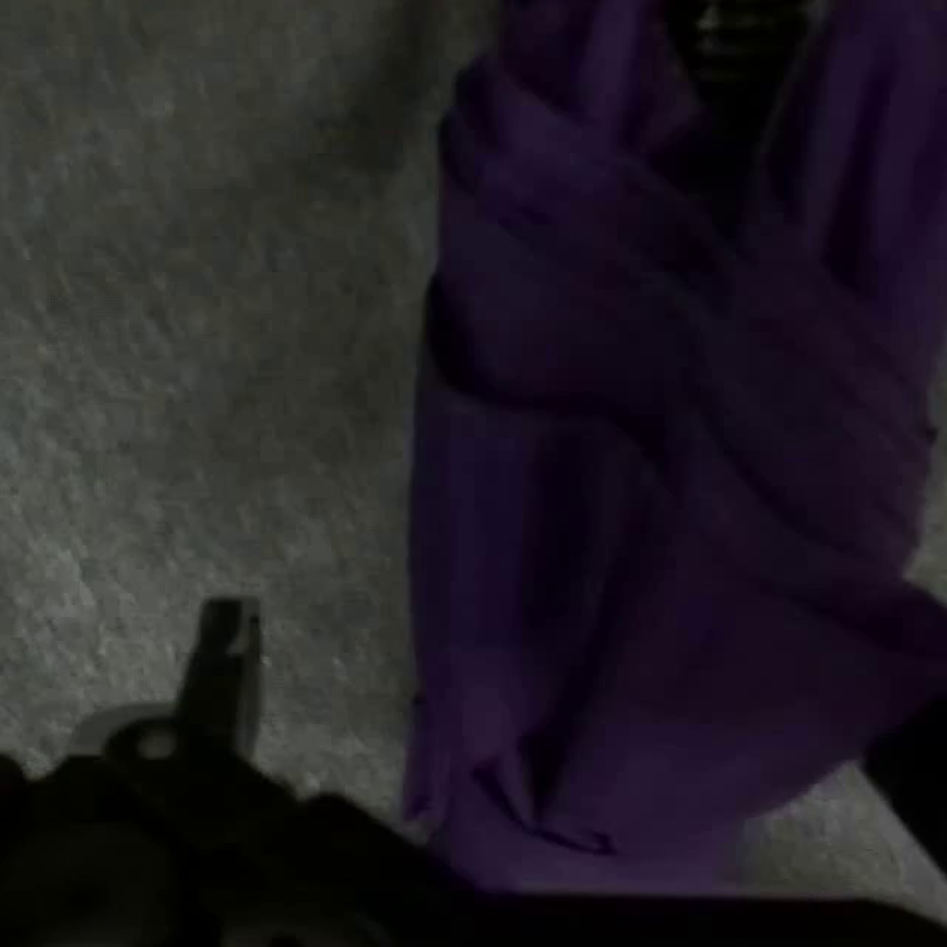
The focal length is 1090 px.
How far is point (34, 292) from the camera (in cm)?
16.2
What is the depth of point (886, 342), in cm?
12.3
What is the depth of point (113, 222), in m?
0.157
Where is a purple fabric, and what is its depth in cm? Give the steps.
Pixel: (683, 638)
Endpoints: (417, 420), (929, 447)
Size in the image = sqrt((929 - 417)^2 + (447 - 420)^2) = 513 px
Real size ≈ 6.1 cm
Distance = focal length * real size / size in the image = 1090 * 6.1 / 513 = 13.0 cm
